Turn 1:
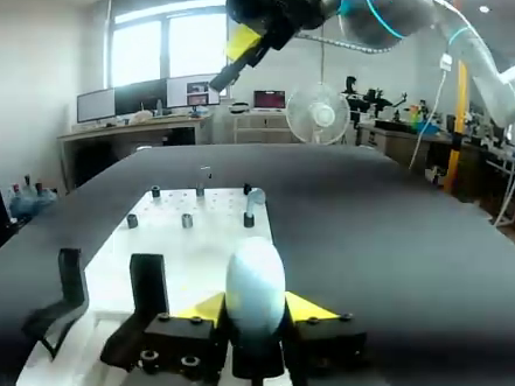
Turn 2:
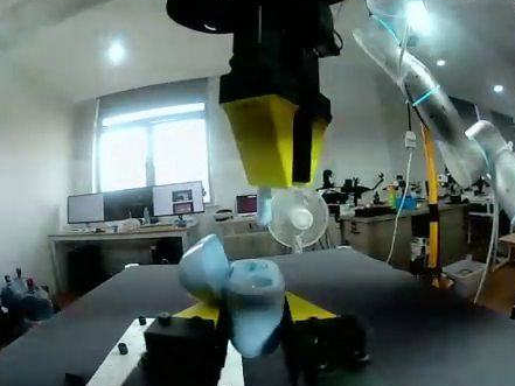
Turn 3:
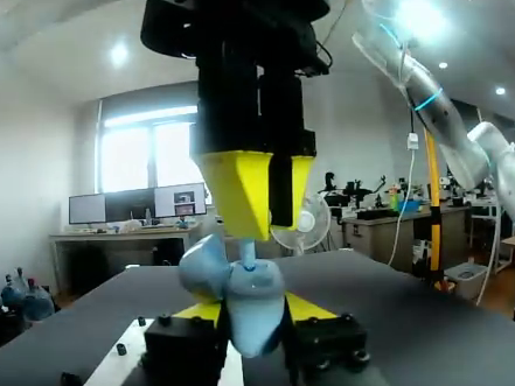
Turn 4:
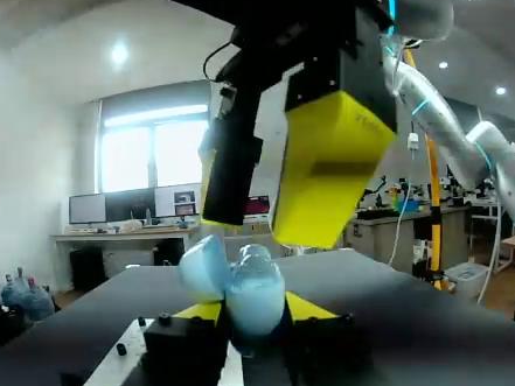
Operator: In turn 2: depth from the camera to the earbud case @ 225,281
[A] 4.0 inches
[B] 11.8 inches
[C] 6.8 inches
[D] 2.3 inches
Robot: [A]
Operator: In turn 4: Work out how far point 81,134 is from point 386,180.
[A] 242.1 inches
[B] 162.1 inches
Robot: [B]
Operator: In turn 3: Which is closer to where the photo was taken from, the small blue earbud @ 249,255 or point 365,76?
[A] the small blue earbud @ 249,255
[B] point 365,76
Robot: [A]
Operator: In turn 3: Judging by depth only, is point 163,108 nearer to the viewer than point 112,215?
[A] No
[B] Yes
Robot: [A]
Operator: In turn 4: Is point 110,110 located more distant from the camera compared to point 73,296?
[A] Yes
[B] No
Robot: [A]
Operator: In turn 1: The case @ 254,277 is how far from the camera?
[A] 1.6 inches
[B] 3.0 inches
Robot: [B]
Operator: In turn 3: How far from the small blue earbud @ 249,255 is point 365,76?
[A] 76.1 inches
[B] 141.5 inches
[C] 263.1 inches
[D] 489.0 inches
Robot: [B]
